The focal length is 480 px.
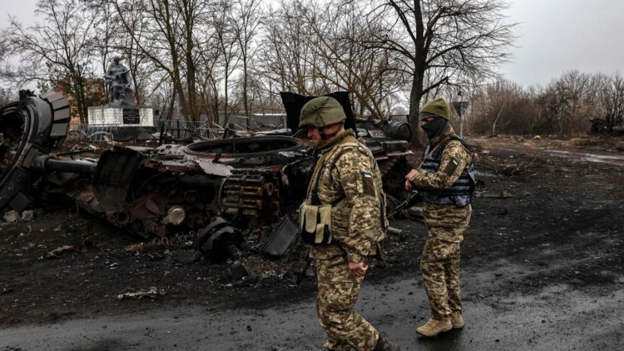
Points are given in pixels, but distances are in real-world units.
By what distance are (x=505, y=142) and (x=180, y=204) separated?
23061 mm

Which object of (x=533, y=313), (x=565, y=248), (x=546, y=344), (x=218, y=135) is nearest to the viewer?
(x=546, y=344)

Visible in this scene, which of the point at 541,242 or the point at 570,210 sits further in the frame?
the point at 570,210

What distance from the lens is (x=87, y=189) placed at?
8230mm

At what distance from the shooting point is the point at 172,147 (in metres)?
8.09

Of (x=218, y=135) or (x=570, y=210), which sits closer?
(x=570, y=210)

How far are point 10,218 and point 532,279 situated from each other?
27.7 feet

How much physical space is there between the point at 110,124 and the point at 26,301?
17766mm

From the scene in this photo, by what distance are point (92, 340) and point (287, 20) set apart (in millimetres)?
24362

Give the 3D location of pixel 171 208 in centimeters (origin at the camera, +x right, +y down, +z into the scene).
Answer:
(-210, 49, 712)

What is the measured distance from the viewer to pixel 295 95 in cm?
773

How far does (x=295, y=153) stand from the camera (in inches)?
290

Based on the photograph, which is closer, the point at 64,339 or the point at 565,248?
the point at 64,339

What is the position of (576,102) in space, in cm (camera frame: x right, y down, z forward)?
(1981, -547, 3673)

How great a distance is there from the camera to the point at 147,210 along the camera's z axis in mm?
7259

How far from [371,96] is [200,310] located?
16.9 meters

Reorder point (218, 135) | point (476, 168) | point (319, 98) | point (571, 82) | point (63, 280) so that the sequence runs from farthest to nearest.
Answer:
point (571, 82) > point (218, 135) > point (476, 168) > point (63, 280) > point (319, 98)

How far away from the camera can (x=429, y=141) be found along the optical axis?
12.6 feet

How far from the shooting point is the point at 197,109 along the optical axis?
78.9ft

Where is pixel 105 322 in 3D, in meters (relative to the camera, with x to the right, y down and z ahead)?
(-1.84, 1.31, 4.21)

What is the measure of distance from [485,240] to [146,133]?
17.0 m

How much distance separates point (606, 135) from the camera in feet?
85.0

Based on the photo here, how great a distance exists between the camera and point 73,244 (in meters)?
7.17
